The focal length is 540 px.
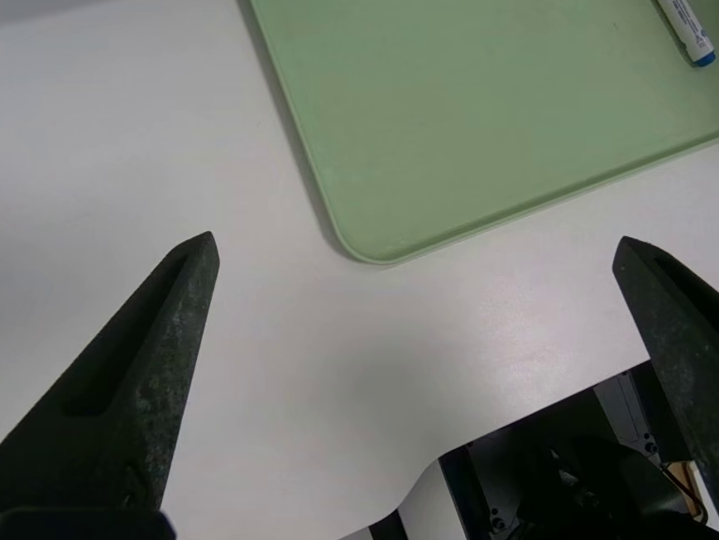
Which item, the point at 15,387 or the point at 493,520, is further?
the point at 493,520

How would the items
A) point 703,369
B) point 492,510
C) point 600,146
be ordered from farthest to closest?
1. point 492,510
2. point 600,146
3. point 703,369

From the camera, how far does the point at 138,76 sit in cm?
35.3

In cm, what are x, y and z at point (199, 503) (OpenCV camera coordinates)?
(-10.3, 15.2, 34.7)

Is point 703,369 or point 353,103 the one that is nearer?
point 703,369

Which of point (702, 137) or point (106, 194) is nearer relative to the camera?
point (106, 194)

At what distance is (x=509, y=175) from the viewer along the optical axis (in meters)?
0.394

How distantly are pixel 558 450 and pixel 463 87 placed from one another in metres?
0.329

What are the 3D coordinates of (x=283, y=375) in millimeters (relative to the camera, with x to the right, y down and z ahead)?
(-51, 71, 360)

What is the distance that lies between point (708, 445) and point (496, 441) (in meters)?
0.409

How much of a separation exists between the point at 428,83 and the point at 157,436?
349 millimetres

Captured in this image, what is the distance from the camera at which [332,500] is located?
363mm

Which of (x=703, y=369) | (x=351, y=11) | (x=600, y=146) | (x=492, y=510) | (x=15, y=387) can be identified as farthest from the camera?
(x=492, y=510)

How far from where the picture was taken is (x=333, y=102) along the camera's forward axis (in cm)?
37.3

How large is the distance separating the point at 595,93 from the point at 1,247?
1.414 feet

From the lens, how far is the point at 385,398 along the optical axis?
1.220ft

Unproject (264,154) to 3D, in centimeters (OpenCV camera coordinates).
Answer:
(-6.4, -7.9, 36.5)

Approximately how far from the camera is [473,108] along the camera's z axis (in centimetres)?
39.1

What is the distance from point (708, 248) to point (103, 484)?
0.477 metres

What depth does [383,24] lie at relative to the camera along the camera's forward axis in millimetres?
382

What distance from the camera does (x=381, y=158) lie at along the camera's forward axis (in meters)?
0.377

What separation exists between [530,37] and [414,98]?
4.21 inches

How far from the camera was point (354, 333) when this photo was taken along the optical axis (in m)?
0.370
